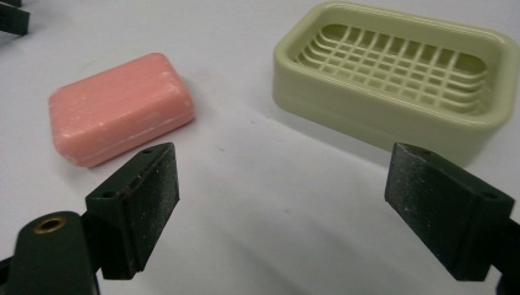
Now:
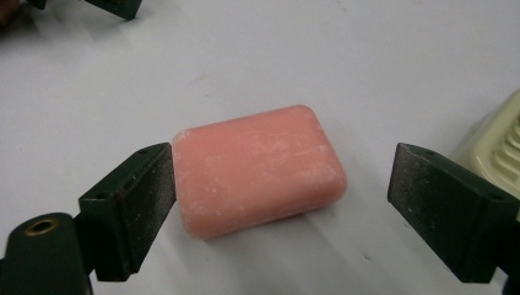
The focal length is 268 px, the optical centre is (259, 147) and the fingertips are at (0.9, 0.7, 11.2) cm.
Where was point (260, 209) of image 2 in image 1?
[117, 123]
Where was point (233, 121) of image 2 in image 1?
[98, 74]
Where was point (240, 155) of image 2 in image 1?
[102, 92]
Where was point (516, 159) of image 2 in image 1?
[319, 54]
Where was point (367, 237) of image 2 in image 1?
[221, 138]
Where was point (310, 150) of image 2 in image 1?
[156, 77]
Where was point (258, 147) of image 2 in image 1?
[115, 84]
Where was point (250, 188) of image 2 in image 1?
[107, 111]
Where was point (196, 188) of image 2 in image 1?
[64, 119]
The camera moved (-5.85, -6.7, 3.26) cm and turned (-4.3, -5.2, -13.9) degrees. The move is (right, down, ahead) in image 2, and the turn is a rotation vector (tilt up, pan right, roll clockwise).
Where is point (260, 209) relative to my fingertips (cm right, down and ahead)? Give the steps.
In image 1: (117, 123)
Lens distortion: small
With the camera's turn undone = (117, 123) rotated by (4.3, 5.2, 13.9) degrees = (157, 74)
Shift in y = 74 - 209 = -135 px
Pixels from centre = 74 - 147 = -73 px
Depth = (focal length × move down - pixels from centre × move ahead) / shift = (268 × (-6.7) - (-73) × 3.26) / (-135) = (-1795.6 - (-237.98)) / (-135) = -1557.62 / (-135) = 11.5 cm
Right of the camera = (x - centre x) × depth / focal length = (260 - 259) × 11.5 / 268 = 0.0 cm
Down from the camera = (y - centre y) × depth / focal length = (209 - 147) × 11.5 / 268 = 2.7 cm
From the fingertips = (right, down, depth) - fingertips = (0.0, 2.7, 11.5) - (0.9, 0.7, 11.2) = (-0.9, 2.0, 0.3) cm
Between the fingers? no
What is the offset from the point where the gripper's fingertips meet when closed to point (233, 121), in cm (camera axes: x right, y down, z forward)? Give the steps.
In image 1: (98, 74)
Lens distortion: small
With the camera's turn undone = (98, 74) rotated by (4.3, 5.2, 13.9) degrees = (149, 23)
Shift in y = 23 - 121 = -98 px
Pixels from centre = 23 - 147 = -124 px
Depth = (focal length × move down - pixels from centre × move ahead) / shift = (268 × (-6.7) - (-124) × 3.26) / (-98) = (-1795.6 - (-404.24)) / (-98) = -1391.36 / (-98) = 14.2 cm
Right of the camera = (x - centre x) × depth / focal length = (233 - 259) × 14.2 / 268 = -1.4 cm
Down from the camera = (y - centre y) × depth / focal length = (121 - 147) × 14.2 / 268 = -1.4 cm
From the fingertips = (right, down, depth) - fingertips = (-1.4, -1.4, 14.2) - (0.9, 0.7, 11.2) = (-2.3, -2.1, 3.0) cm
Between the fingers? no
